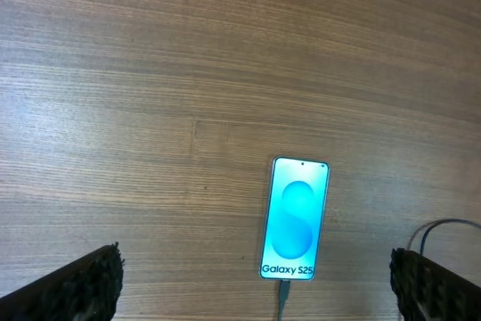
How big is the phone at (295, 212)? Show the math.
Physical span ~ 14.3 cm
Edge pixels: (287, 278), (302, 159)
Span in the image = sqrt((302 - 287)**2 + (278 - 159)**2) = 120 px
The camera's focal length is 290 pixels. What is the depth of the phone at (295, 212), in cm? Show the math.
Depth = focal length * physical span / span in the image = 290 * 14.3 / 120 = 34.6 cm
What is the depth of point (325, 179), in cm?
35.1
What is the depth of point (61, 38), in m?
0.289
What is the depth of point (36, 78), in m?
0.285
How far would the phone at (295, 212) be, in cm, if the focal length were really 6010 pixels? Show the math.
Depth = focal length * physical span / span in the image = 6010 * 14.3 / 120 = 716.2 cm
